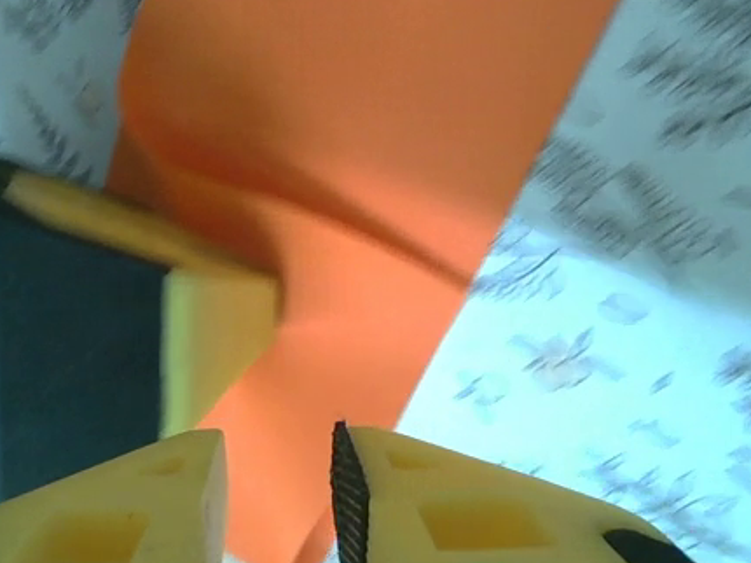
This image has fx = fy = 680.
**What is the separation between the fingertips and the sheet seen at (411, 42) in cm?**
Around 8.2 cm to the sheet seen at (411, 42).

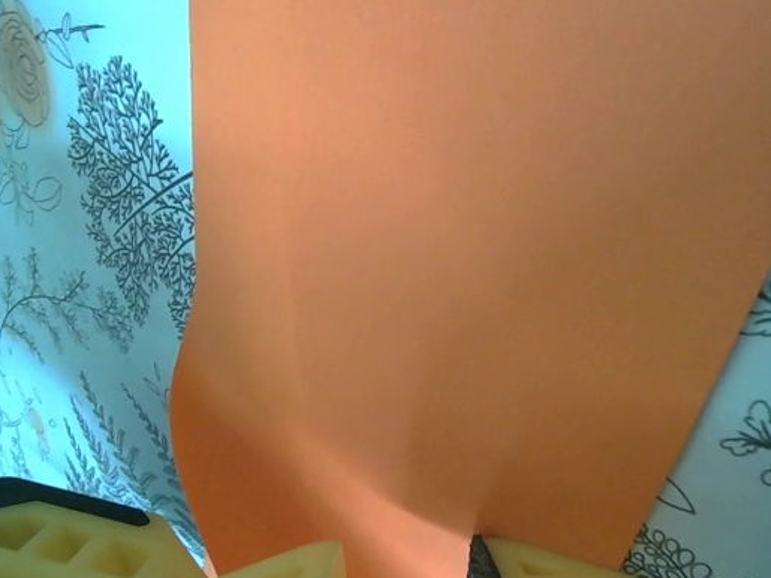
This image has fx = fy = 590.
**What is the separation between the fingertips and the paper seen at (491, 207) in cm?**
Around 5.7 cm to the paper seen at (491, 207).

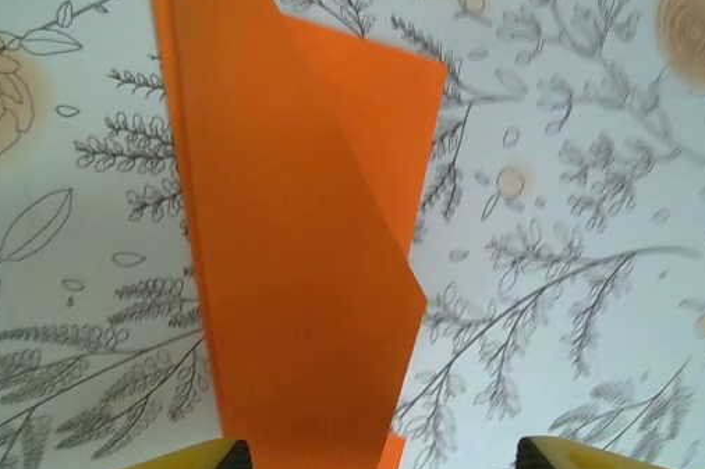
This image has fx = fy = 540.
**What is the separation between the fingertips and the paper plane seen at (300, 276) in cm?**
Around 4.4 cm to the paper plane seen at (300, 276).

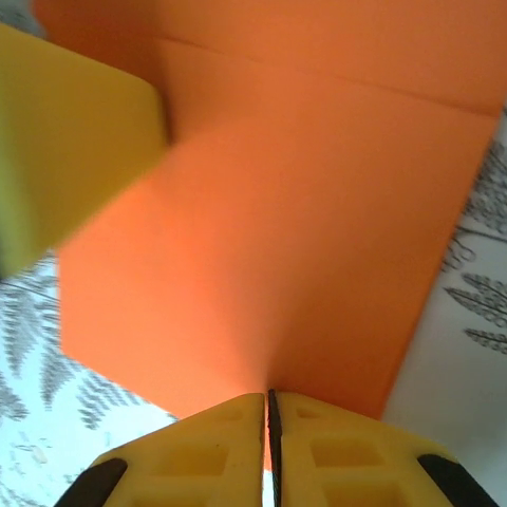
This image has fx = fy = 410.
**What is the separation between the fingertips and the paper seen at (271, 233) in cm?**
Around 4.1 cm to the paper seen at (271, 233).

